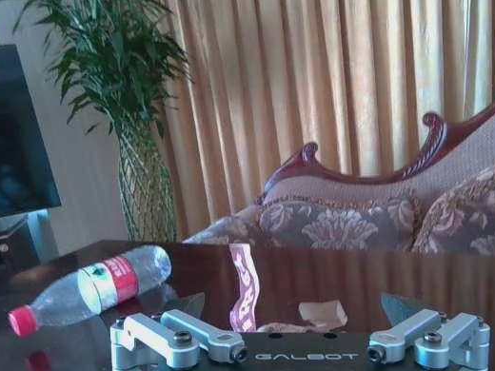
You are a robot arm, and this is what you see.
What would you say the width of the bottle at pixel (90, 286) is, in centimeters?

6.3cm.

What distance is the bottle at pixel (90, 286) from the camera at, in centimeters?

48.4cm.

